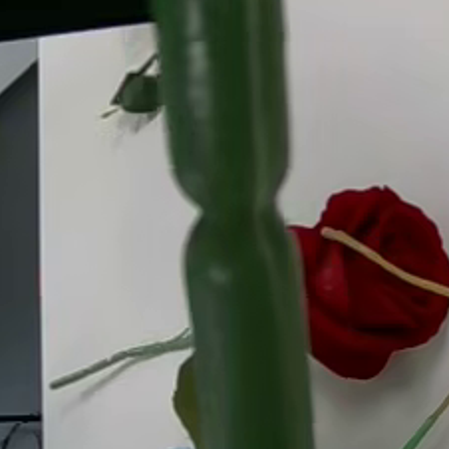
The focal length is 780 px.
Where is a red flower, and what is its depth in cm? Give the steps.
Position in the image: (356, 316)
Endpoints: (362, 192), (389, 357)
Size in the image = sqrt((389 - 362)^2 + (357 - 192)^2) = 167 px
True size: about 8.3 cm
Depth = focal length * true size / size in the image = 780 * 8.3 / 167 = 38.8 cm
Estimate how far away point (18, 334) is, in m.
2.11
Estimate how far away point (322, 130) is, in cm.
53.2
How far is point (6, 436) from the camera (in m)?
1.91
